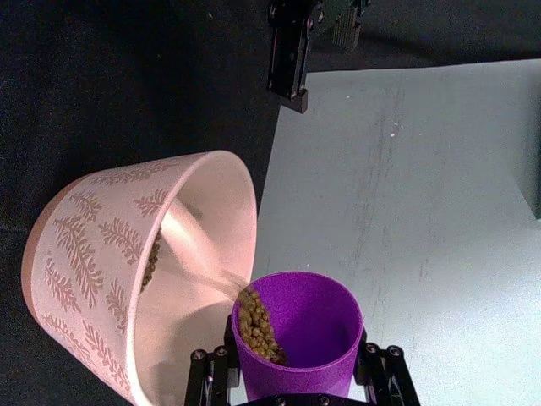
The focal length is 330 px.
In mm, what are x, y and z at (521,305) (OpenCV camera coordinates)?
(487, 197, 637)

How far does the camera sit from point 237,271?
9.50 inches

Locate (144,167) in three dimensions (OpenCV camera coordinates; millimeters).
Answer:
(-62, -18, 163)

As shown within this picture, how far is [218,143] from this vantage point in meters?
0.338

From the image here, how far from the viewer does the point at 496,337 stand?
63.7 centimetres

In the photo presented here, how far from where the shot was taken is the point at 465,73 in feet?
2.461

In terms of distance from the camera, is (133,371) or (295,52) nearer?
(133,371)

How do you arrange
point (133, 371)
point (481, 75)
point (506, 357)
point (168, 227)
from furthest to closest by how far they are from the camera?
1. point (481, 75)
2. point (506, 357)
3. point (168, 227)
4. point (133, 371)

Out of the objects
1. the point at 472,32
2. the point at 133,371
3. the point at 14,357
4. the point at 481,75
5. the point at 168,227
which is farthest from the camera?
the point at 481,75

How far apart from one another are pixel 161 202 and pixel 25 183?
0.077m

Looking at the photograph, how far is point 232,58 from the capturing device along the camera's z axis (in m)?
0.338

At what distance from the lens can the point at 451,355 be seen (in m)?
0.649

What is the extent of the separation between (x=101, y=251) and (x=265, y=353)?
0.289 ft

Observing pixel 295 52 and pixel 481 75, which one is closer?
pixel 295 52

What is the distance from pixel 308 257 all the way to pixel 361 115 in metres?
0.357

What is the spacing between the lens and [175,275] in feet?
0.782

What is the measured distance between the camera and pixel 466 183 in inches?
27.72

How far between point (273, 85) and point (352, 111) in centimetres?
62.9

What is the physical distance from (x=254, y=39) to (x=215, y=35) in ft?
0.295

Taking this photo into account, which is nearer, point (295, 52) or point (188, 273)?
point (295, 52)

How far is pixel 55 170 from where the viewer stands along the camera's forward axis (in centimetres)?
16.9

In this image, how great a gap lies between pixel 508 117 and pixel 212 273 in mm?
765

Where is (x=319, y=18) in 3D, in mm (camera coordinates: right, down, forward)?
(28, -104, 186)
